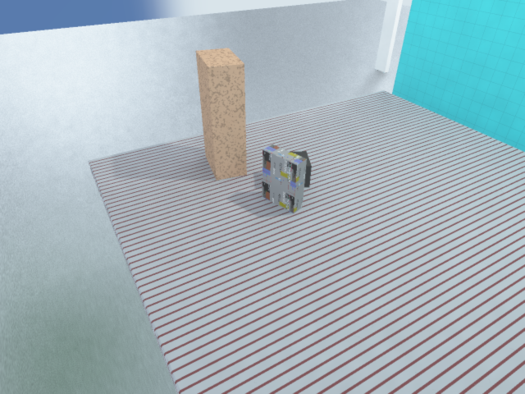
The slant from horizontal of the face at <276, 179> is 90 deg.
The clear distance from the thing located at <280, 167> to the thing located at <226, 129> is 6 centimeters.
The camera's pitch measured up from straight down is 54 deg.
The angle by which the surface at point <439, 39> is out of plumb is 0 deg.
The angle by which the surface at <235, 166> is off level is 90 deg.
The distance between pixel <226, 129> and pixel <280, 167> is 12 centimeters.
